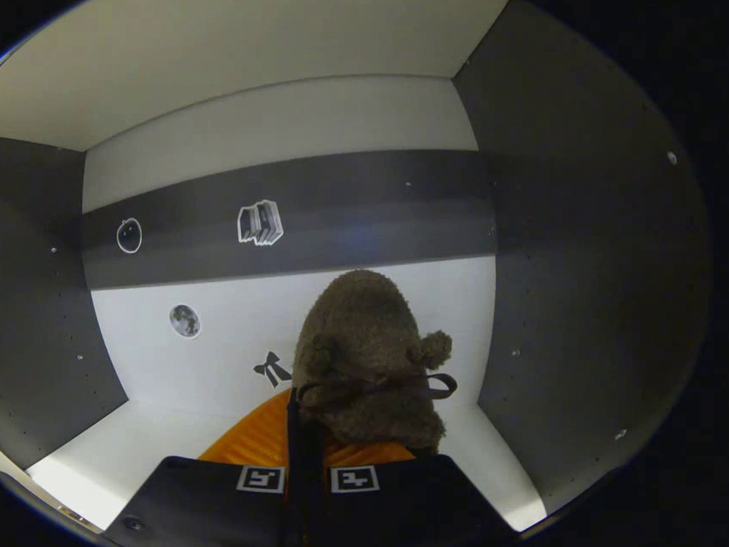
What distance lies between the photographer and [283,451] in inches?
2.94

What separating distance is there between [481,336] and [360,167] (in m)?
0.231

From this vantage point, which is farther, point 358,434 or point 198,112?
point 198,112

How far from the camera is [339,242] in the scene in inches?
9.72

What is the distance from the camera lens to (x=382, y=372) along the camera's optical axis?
4.60 inches

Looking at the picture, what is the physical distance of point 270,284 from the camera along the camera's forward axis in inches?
9.67

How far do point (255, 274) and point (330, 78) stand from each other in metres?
0.255

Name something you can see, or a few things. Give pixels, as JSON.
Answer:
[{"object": "fuzzy brown shoe", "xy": [365, 356]}]

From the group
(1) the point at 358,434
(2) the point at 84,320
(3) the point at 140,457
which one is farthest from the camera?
(2) the point at 84,320

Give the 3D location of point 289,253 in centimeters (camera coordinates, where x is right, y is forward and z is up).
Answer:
(-6.9, 24.4, 2.1)

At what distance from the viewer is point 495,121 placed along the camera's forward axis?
0.197 m

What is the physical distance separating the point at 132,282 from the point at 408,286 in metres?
0.306

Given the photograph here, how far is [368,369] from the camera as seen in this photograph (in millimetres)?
118

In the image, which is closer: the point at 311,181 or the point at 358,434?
the point at 358,434

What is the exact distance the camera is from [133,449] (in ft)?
0.525

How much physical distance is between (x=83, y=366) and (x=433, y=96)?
0.564m

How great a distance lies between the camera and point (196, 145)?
220mm

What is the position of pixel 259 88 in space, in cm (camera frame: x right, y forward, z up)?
(-9.9, 21.8, 23.3)
